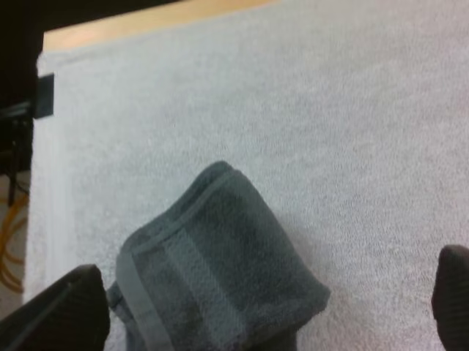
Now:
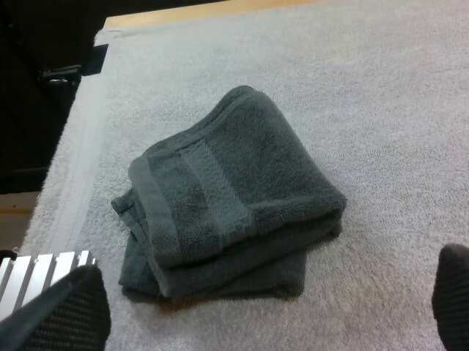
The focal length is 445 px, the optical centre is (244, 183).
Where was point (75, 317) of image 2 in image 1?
on the gripper
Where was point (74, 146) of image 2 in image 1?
[46, 216]
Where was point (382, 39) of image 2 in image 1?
[342, 55]
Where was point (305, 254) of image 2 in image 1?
[296, 332]
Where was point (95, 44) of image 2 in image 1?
[39, 74]
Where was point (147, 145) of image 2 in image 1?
[122, 209]
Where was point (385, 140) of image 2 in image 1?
[355, 188]
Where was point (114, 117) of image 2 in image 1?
[81, 175]
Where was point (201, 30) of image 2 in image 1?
[153, 49]
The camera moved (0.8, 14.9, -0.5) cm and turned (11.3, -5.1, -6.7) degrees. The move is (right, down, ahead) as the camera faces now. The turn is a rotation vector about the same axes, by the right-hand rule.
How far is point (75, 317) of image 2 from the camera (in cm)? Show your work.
Match in image 1: it moves with the camera, so can't triangulate
Depth ≈ 8.1 cm
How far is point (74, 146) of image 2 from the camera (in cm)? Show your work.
Match in image 1: (46, 216)
Lens distortion: small
With the camera's turn undone = (46, 216) rotated by (-11.3, 5.1, 6.7) degrees = (79, 282)
Disparity in y = 282 − 146 = 136 px
Pixels from centre = 282 − 183 = 99 px
Depth = (focal length × move down − pixels from centre × move ahead) / disparity = (445 × 14.9 − 99 × (-0.5)) / 136 = (6630.5 − (-49.5)) / 136 = 6680 / 136 = 49.1 cm
